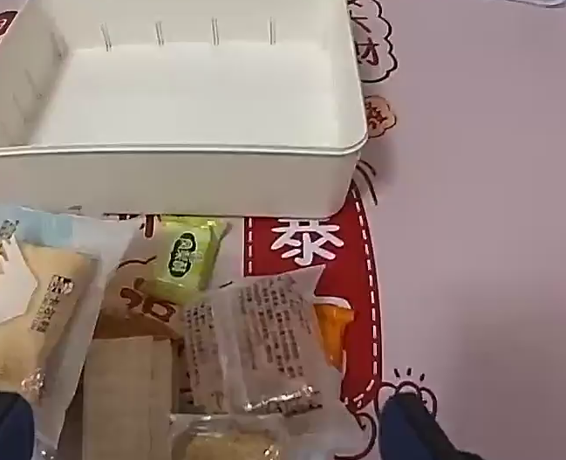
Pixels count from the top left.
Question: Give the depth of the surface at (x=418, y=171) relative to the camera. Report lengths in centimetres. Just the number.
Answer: 44.3

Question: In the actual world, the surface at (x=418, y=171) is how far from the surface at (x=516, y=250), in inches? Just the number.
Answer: 4.2

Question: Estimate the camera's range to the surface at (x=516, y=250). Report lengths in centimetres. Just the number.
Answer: 39.9

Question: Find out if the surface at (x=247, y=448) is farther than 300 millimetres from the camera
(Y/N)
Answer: N

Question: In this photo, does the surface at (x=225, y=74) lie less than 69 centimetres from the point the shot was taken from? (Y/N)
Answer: Y

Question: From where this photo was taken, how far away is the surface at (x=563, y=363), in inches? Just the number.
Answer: 13.6

